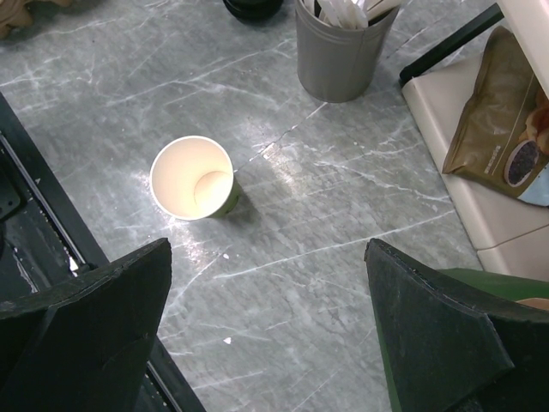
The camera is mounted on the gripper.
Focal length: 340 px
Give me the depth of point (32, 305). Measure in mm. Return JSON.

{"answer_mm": 77}

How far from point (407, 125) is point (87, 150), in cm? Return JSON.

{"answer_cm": 44.7}

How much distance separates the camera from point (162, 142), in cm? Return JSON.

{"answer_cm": 47.3}

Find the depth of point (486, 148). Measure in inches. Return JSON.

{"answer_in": 14.9}

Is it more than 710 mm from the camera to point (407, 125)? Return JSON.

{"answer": false}

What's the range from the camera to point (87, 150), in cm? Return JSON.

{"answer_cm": 48.0}

